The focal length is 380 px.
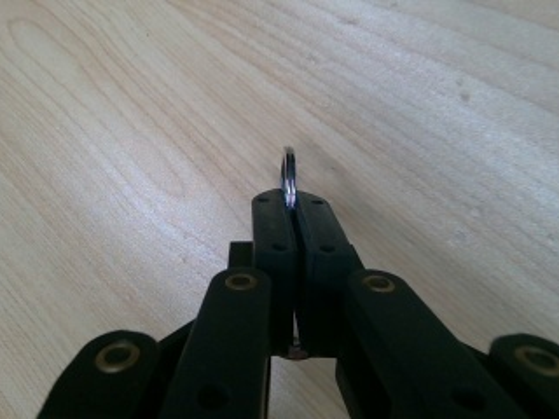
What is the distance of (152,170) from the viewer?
130 millimetres

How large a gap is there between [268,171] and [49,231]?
8.4 centimetres

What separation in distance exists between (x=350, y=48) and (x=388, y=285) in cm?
8.0

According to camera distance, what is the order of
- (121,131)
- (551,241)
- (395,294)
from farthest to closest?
(121,131)
(551,241)
(395,294)

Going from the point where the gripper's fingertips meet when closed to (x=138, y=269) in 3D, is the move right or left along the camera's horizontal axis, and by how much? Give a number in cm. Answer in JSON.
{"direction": "left", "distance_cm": 5.0}

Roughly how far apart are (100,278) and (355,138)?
0.099 metres

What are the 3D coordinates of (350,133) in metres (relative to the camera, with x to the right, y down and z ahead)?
(0.022, -0.024, 0.120)

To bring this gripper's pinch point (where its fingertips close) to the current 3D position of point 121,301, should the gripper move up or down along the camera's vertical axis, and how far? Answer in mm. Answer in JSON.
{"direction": "down", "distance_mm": 25}

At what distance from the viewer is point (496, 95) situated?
113 mm

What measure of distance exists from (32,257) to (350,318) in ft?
0.406

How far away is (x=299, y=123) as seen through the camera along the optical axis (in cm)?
12.2

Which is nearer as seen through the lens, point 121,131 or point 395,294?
point 395,294

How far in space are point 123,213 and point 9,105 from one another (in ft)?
0.219

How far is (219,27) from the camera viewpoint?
0.421 feet

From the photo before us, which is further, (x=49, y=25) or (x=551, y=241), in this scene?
(x=49, y=25)

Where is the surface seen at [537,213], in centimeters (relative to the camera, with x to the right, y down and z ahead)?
(7.2, 0.1, 11.0)

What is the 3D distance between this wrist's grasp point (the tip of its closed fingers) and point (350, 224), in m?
0.021

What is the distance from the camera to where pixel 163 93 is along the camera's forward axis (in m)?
0.131

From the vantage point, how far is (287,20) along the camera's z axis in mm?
125

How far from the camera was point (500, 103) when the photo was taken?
0.370 feet

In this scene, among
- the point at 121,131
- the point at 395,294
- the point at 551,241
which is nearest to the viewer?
the point at 395,294

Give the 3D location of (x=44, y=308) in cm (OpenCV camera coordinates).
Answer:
(-8.6, 3.6, 13.3)

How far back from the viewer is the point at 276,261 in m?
0.077

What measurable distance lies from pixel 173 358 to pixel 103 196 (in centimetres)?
8.8

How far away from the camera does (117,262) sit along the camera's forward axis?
0.130 meters

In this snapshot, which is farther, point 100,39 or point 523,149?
point 100,39

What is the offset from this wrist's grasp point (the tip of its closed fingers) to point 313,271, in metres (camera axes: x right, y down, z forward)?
(0.005, 0.006, -0.036)
